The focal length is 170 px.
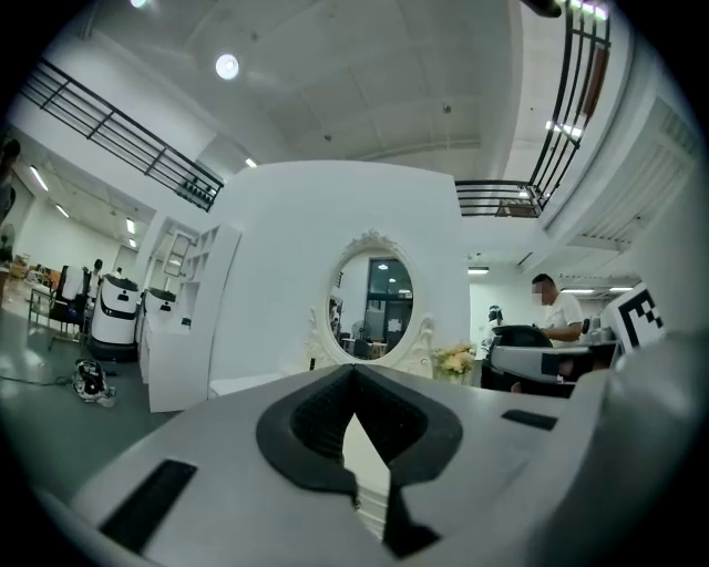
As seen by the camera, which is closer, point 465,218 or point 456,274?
point 456,274

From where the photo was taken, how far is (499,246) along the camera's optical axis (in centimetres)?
231.2

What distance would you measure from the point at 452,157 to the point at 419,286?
5248 mm

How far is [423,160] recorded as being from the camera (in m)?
4.001

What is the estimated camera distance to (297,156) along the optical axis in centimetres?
440.9

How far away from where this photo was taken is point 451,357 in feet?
1.809

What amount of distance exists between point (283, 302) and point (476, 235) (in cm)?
312.0

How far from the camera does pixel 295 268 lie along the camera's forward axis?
109.4 centimetres

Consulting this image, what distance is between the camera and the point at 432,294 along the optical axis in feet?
2.353

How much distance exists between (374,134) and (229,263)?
15.626 feet

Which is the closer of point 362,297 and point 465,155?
point 362,297

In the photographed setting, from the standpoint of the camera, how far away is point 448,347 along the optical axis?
0.623 m

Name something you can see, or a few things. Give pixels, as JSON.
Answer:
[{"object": "oval mirror", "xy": [377, 305]}]

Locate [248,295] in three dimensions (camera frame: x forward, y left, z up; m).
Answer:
(1.244, 0.871, -0.098)

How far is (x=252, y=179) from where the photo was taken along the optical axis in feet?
6.833

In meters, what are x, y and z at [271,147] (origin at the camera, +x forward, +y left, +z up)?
(3.768, 2.388, 3.933)

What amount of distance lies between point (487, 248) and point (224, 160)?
639.7 centimetres

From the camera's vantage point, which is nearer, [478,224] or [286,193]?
[286,193]
